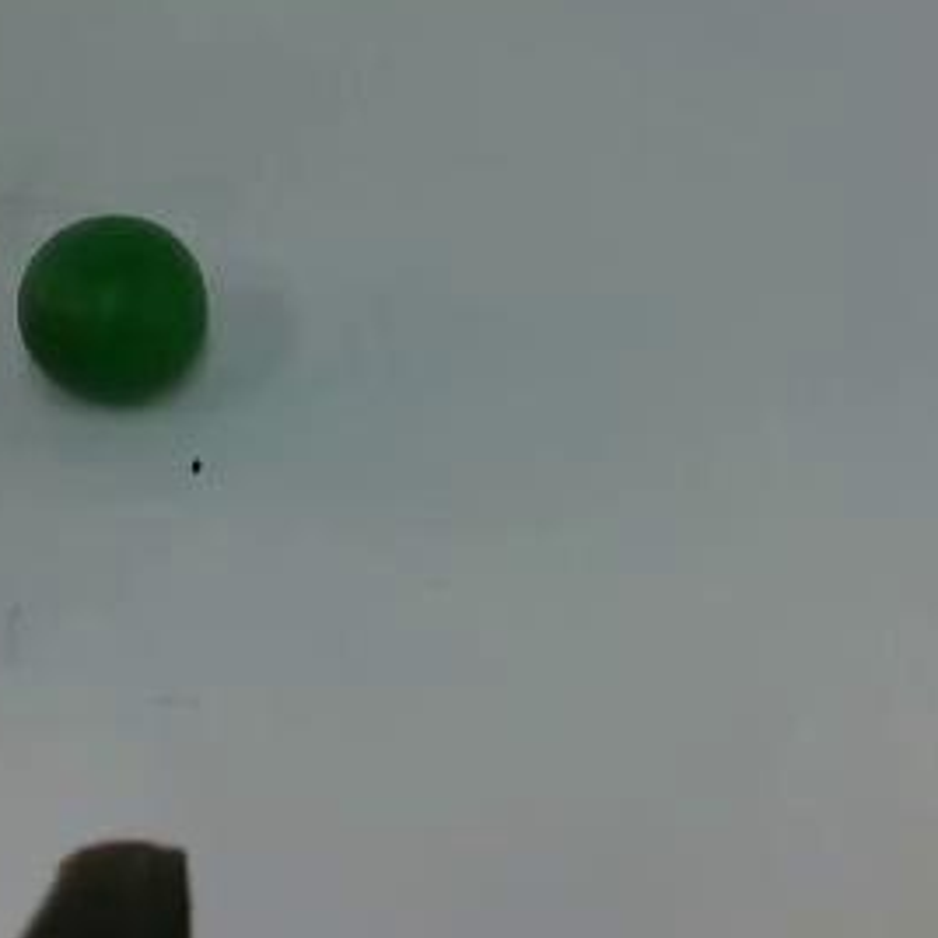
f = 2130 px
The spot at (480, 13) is 0 mm above the work surface.
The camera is 389 mm above the work surface.
